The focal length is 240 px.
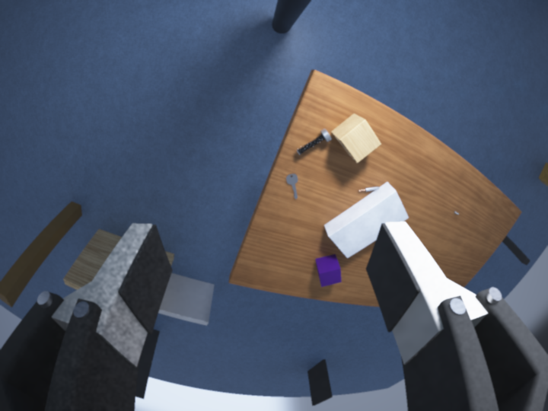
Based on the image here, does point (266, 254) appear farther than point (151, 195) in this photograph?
No

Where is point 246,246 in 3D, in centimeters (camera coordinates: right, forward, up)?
(-6.0, 51.5, -8.8)

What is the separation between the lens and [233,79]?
1.034m

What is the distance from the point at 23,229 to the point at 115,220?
1272mm

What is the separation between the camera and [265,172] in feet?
4.254

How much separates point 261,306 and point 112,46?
2095mm

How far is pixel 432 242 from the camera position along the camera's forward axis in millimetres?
552

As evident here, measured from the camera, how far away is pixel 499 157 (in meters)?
1.288

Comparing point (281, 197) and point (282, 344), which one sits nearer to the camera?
point (281, 197)

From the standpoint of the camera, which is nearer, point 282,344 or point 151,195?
point 151,195

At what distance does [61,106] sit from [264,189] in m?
1.468

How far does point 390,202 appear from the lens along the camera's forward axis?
43.0cm

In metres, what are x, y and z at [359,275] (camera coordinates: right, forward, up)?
(0.224, 0.591, -0.184)

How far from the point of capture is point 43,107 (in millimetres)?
946

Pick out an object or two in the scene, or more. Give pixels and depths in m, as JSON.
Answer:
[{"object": "plug", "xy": [369, 189], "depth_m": 0.450}, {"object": "box", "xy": [365, 220], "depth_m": 0.448}, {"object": "block", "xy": [356, 137], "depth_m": 0.349}, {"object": "key", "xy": [292, 182], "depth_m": 0.439}, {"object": "bolt", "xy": [316, 141], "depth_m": 0.388}]

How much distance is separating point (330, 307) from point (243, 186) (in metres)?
1.379

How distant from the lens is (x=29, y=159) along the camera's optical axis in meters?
1.098

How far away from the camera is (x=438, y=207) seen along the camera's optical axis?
492mm
